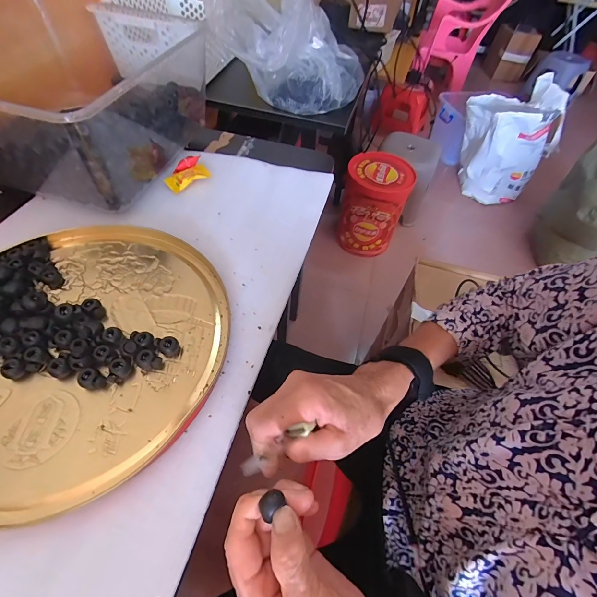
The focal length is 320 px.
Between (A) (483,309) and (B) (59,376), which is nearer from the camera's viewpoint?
(B) (59,376)

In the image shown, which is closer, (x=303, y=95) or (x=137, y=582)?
(x=137, y=582)

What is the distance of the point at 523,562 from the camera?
8.09 inches

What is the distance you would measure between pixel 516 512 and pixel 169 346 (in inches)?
12.03

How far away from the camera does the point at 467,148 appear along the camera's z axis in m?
1.843

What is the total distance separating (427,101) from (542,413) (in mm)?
2227

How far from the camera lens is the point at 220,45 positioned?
1.654 ft

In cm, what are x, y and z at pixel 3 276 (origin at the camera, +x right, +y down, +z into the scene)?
(-29.8, -2.3, 32.2)

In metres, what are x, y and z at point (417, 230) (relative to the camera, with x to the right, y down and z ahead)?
(0.638, -0.366, 1.706)

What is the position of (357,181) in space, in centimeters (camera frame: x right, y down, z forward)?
(22.2, -43.9, 119.6)

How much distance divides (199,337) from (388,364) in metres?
0.187

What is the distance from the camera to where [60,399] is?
0.278 m

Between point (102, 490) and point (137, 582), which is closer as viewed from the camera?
point (137, 582)

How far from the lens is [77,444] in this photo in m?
0.257

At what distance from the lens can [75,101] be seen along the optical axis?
0.584m

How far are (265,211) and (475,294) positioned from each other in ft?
0.922

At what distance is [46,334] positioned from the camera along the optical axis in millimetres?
301

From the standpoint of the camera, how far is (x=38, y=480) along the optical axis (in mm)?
243

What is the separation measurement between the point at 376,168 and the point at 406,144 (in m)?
0.372

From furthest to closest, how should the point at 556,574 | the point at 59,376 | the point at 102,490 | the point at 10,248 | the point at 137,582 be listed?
the point at 10,248 > the point at 59,376 > the point at 102,490 > the point at 137,582 > the point at 556,574

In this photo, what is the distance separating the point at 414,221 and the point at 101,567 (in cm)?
173.5

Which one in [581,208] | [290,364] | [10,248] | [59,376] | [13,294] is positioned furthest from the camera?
[581,208]

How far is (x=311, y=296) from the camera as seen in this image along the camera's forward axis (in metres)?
1.242
